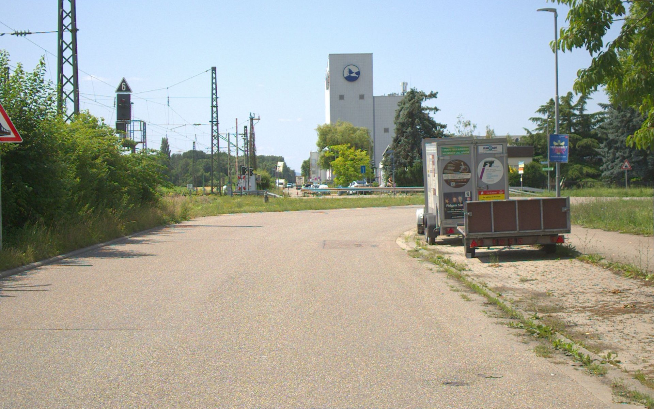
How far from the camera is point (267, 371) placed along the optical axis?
9.13 m

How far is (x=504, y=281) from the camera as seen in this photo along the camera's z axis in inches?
688

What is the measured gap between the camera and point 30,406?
7773 mm

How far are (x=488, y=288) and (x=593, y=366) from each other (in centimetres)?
649

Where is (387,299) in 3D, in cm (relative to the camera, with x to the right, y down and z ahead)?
(80, 125, 1481)

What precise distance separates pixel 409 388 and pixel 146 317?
461cm

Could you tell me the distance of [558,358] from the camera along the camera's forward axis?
1003 cm

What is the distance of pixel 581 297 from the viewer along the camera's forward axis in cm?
1478

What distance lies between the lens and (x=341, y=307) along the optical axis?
45.3 ft

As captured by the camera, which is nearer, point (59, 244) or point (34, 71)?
point (59, 244)

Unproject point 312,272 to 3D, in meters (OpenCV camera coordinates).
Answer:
(-0.20, 1.16, 18.86)

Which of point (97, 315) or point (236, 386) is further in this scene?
point (97, 315)

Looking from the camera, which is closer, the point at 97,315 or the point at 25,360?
the point at 25,360

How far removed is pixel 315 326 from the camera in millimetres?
11994

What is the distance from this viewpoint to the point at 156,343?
10731 mm

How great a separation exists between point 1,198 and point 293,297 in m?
8.93

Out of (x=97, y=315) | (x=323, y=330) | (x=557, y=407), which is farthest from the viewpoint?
(x=97, y=315)

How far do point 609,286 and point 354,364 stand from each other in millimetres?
7053

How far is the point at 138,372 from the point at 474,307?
580 centimetres

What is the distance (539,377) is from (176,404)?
2.98 meters

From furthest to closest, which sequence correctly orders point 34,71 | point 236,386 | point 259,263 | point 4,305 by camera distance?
point 34,71, point 259,263, point 4,305, point 236,386

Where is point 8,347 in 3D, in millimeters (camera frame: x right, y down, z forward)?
(-2811, 1300, 10380)

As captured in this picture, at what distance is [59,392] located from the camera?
8.32 m
